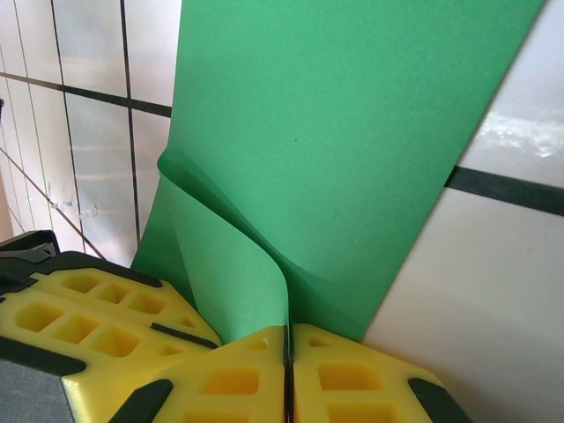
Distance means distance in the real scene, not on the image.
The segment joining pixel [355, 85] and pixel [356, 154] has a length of 0.014 metres.
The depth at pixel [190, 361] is 0.071 metres.
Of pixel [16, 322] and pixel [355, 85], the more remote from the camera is pixel [16, 322].
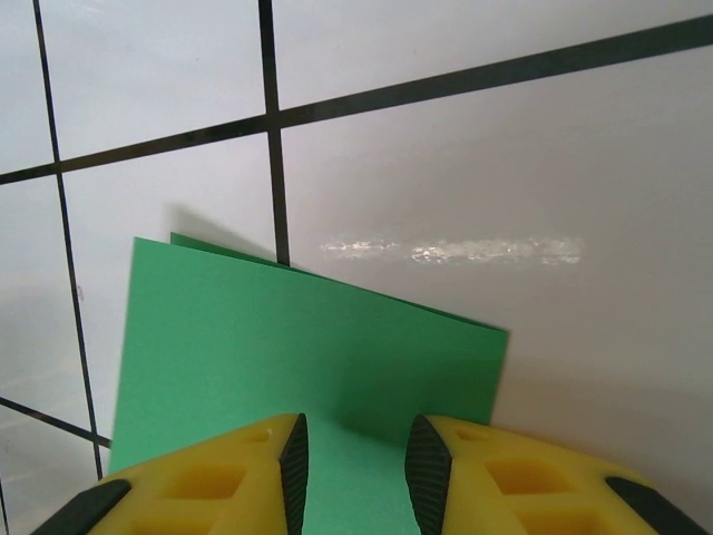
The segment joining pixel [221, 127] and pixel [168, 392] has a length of 0.082 metres.
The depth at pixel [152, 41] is 0.119 metres.
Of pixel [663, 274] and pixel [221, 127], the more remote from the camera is pixel [221, 127].
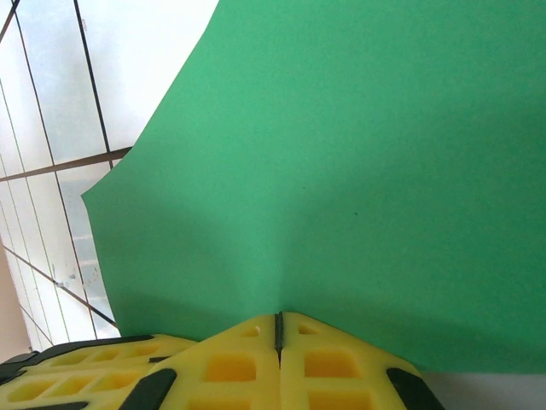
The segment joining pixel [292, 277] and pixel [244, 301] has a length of 0.023 metres.
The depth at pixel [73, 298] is 0.271 metres.
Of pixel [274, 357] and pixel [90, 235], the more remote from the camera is pixel [90, 235].
